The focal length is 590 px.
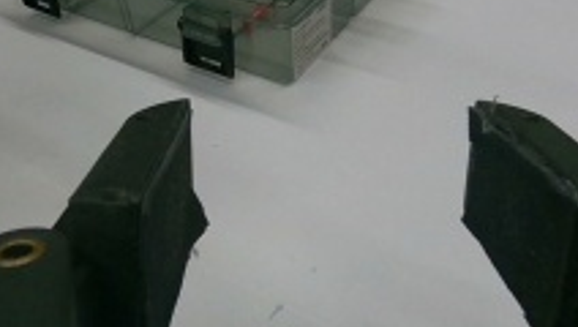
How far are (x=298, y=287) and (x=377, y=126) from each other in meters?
0.083

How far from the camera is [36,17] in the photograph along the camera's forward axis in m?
0.322

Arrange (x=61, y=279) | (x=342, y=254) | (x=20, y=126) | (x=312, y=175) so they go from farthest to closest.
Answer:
(x=20, y=126) → (x=312, y=175) → (x=342, y=254) → (x=61, y=279)

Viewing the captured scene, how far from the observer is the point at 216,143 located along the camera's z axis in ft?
0.799

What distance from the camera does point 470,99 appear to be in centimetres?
25.6

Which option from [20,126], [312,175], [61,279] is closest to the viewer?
[61,279]

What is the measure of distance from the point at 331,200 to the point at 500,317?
0.068 metres

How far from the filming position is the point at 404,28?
29.8cm

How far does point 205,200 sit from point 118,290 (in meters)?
0.148

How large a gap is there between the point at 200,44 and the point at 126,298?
0.668 ft

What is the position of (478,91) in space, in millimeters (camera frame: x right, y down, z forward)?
(83, -32, 260)

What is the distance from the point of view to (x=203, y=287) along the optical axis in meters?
0.195

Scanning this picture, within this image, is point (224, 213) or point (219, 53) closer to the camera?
point (224, 213)

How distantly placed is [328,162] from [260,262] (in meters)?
0.053

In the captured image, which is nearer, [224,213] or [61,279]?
[61,279]

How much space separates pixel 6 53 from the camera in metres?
0.298

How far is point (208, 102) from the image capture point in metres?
0.262

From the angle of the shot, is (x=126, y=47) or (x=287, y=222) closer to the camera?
(x=287, y=222)

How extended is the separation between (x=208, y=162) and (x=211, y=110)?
0.032m

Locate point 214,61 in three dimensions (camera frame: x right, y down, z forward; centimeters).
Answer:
(-3.4, -4.7, 26.6)

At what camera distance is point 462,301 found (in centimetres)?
18.7

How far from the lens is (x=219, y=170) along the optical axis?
232mm

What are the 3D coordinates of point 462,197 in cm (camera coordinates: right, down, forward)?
(6.2, 1.2, 21.7)
